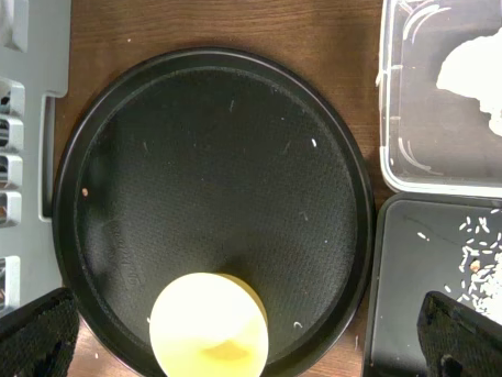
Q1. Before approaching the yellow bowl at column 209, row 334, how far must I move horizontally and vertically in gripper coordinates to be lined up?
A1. left by 4.1 cm / down by 23.9 cm

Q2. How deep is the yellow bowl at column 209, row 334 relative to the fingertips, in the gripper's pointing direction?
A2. 20.5 cm

